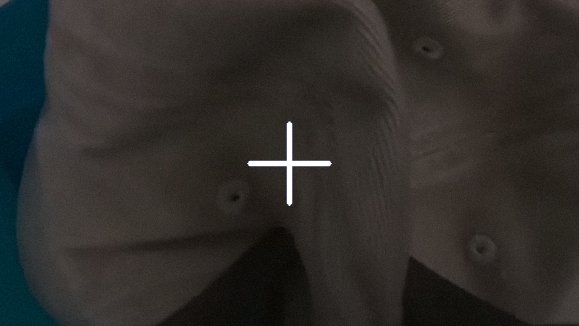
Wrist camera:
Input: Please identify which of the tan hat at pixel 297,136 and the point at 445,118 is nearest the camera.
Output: Should be the tan hat at pixel 297,136.
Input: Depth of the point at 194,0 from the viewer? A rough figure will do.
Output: Looks like 8 cm.
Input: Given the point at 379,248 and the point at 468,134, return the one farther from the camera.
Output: The point at 468,134 is more distant.
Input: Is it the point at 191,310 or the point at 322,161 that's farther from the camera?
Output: The point at 322,161 lies farther out.
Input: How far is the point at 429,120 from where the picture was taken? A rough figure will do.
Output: Around 12 cm.
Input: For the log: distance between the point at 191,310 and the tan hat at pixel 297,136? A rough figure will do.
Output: I'd say 4 cm.
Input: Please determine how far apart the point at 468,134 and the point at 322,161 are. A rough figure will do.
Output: About 6 cm, straight-line.
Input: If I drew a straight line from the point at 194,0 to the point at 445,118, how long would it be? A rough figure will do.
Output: 8 cm
